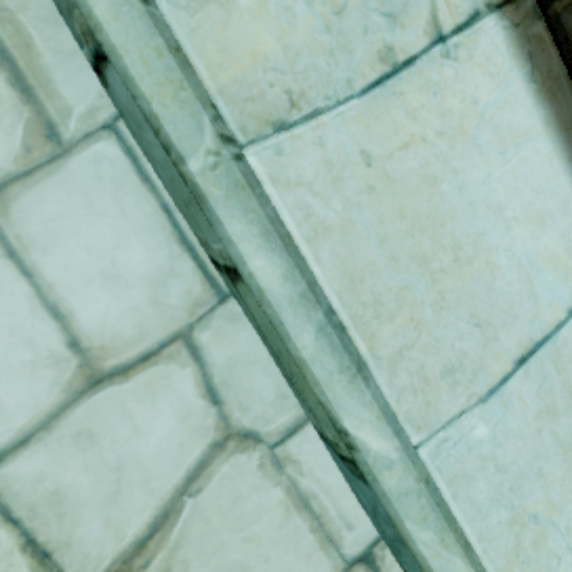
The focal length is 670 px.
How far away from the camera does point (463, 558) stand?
110 cm

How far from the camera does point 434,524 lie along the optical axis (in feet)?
3.50

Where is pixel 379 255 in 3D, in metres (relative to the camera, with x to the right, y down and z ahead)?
(0.14, -0.05, 1.00)

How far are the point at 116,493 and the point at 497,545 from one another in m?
0.65

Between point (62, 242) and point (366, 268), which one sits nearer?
point (366, 268)

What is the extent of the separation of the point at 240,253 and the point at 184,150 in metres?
0.16

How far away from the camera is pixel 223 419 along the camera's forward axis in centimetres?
131

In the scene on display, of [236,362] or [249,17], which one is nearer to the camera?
[249,17]

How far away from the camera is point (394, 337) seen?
40.4 inches

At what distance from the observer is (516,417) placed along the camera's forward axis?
3.74ft

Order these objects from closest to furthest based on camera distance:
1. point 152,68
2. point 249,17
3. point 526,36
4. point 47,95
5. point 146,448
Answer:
1. point 152,68
2. point 249,17
3. point 526,36
4. point 47,95
5. point 146,448

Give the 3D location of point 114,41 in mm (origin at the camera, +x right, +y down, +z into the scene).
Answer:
(-208, -300, 786)

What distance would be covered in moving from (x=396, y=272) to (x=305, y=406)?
395 mm

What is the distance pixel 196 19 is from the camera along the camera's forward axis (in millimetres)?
837

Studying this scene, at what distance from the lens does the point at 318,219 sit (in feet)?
3.12

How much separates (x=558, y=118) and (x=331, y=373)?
0.57m

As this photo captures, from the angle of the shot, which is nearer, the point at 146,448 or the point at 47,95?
the point at 47,95

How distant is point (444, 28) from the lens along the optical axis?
3.19 feet

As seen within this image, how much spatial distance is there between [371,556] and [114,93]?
105 centimetres

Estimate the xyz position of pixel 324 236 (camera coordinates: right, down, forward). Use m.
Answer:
(0.06, -0.08, 0.96)

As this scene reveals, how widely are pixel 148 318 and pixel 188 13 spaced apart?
0.57 meters

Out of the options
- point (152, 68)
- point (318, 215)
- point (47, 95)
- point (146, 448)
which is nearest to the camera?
point (152, 68)

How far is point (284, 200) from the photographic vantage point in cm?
93
